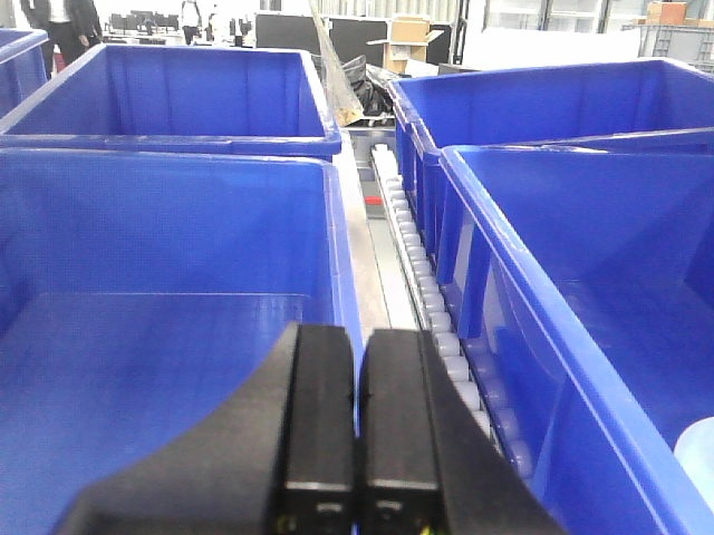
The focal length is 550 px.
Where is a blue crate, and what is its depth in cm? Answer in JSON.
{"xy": [160, 99], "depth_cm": 94.8}
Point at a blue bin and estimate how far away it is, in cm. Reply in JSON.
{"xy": [157, 272], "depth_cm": 56.7}
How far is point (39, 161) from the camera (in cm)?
50.1
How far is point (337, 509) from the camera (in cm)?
7.7
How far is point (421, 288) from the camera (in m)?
0.668
